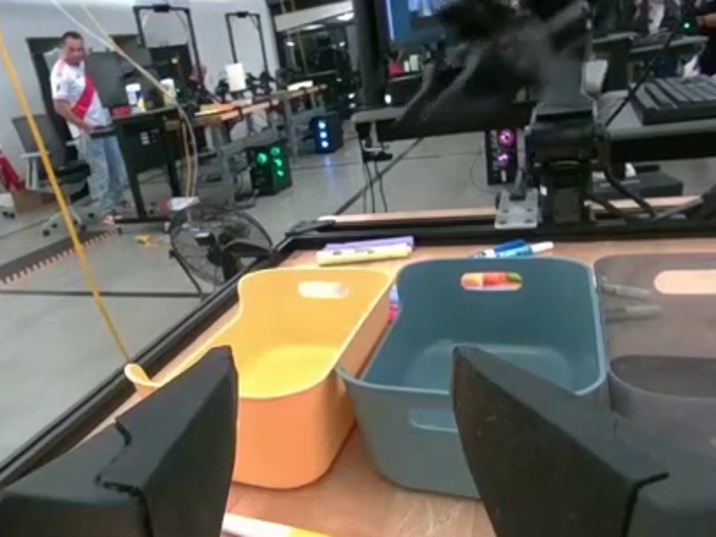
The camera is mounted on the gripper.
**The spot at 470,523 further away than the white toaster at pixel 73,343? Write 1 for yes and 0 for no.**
no white toaster visible

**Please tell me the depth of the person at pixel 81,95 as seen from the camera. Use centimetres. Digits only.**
361.5

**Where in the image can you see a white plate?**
no white plate in view

